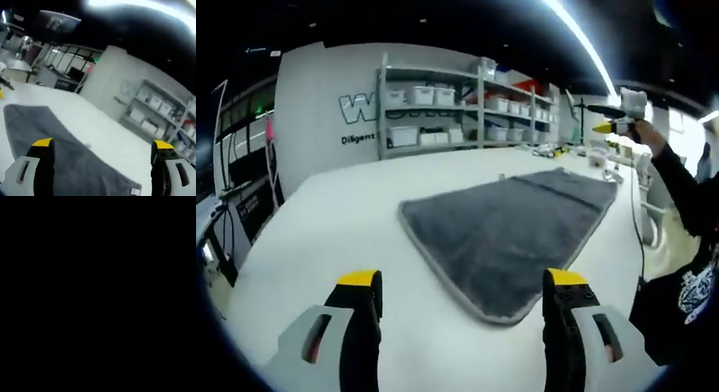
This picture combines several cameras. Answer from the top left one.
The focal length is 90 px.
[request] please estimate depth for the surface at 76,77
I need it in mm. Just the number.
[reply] 3848
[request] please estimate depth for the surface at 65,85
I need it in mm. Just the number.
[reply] 2564
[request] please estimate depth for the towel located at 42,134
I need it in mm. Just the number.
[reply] 287
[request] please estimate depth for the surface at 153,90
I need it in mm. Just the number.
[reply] 2262
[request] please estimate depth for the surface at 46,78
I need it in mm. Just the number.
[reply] 2292
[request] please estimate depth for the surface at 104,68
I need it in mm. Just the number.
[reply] 2877
